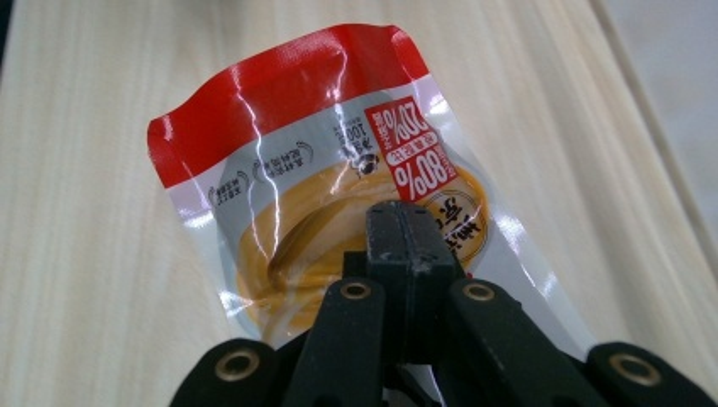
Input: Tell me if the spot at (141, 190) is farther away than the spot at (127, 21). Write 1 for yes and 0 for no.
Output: 0
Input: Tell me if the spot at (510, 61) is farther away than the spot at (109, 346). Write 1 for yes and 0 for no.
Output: 1
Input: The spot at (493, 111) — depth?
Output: 12.8 cm
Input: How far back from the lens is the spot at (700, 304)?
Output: 10.7 cm
